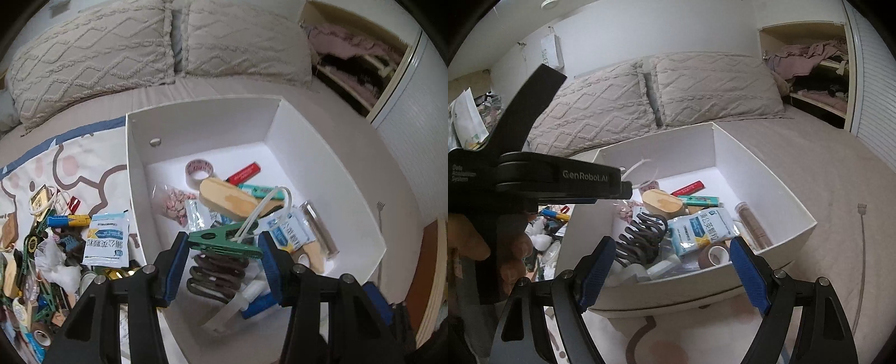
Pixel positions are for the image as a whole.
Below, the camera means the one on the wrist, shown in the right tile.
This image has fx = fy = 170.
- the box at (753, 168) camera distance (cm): 23.3
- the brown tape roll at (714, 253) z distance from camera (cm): 21.2
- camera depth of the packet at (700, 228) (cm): 24.8
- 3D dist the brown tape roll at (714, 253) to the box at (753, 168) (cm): 13.3
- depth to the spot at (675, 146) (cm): 37.5
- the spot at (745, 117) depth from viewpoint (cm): 72.3
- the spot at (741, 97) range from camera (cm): 69.0
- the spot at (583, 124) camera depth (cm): 65.2
